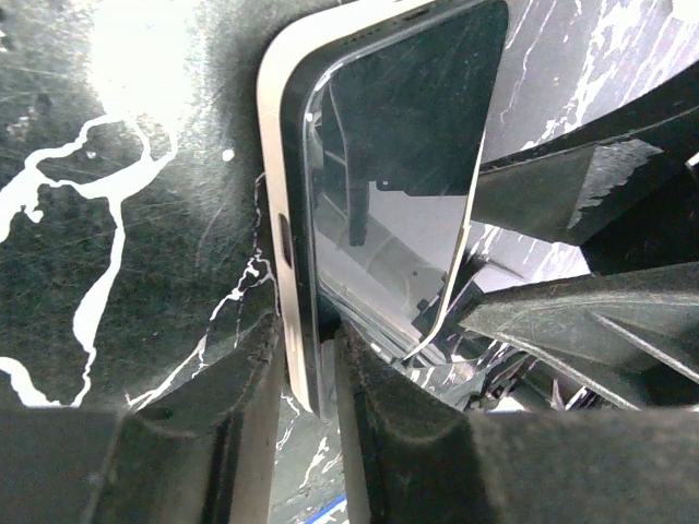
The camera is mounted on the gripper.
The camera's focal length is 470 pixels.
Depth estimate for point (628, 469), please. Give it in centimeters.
Estimated at 3.2 cm.
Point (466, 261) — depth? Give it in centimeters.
The camera is 25.0 cm from point (466, 261).
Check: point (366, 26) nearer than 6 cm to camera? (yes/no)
No.
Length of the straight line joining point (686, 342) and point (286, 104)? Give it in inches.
I get 5.7 in.
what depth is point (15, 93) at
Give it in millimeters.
70 mm.
